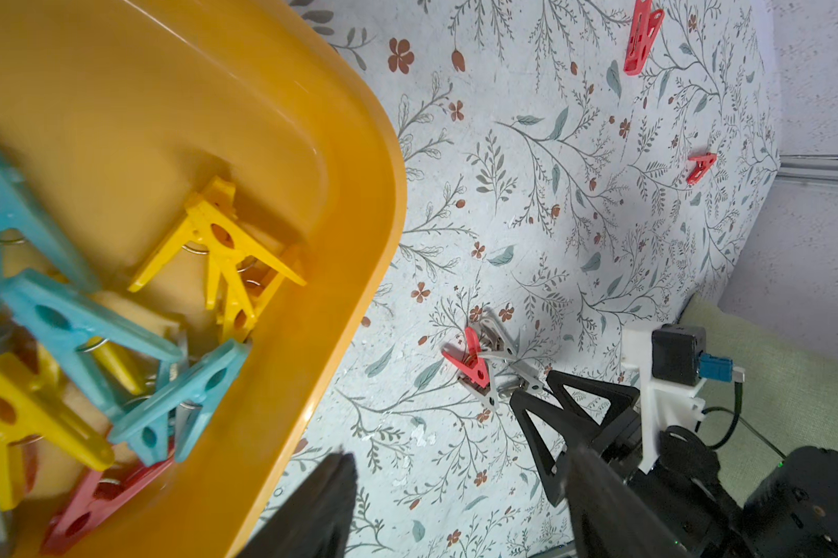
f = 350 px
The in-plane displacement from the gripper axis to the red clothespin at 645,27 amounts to 15 cm right and 13 cm up.
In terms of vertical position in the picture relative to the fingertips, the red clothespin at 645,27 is further up.
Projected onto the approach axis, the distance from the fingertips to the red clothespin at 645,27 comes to 29 cm.
